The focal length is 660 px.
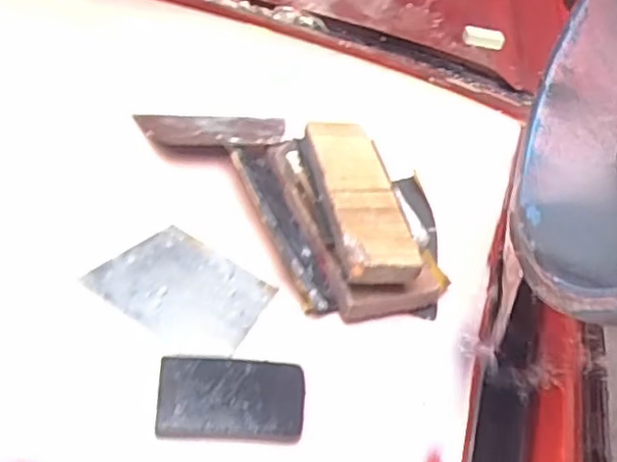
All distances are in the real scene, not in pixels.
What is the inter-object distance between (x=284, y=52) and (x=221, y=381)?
57.0 cm

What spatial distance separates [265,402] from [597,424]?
0.940ft

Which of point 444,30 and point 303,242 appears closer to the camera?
point 303,242

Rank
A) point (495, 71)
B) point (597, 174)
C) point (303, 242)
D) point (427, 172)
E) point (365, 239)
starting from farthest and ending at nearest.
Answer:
point (495, 71) → point (427, 172) → point (303, 242) → point (365, 239) → point (597, 174)

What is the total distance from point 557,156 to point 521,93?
4.482 feet

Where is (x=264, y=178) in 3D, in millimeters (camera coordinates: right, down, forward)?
(-36, -43, 553)

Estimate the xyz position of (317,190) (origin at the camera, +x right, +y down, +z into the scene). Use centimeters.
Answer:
(0.7, -3.0, 49.4)

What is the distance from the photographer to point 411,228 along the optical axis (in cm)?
48.4

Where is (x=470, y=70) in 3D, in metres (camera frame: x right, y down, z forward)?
(0.422, -0.416, 1.721)

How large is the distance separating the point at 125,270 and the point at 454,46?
1.488 metres

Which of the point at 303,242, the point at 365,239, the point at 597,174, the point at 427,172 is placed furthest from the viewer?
the point at 427,172

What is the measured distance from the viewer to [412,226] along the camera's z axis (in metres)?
0.486

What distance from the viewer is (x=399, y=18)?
72.02 inches

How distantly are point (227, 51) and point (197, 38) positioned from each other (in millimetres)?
46

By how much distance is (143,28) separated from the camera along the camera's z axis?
0.895m

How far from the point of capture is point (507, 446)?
1.407 feet

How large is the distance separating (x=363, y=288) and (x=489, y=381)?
0.112 metres

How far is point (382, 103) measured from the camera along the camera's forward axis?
2.749ft

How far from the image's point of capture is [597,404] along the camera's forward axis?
1.718 ft

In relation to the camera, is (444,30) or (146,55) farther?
(444,30)

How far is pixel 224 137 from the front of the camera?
57.0 centimetres

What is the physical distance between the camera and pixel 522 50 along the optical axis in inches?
69.67

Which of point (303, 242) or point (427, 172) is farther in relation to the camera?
point (427, 172)
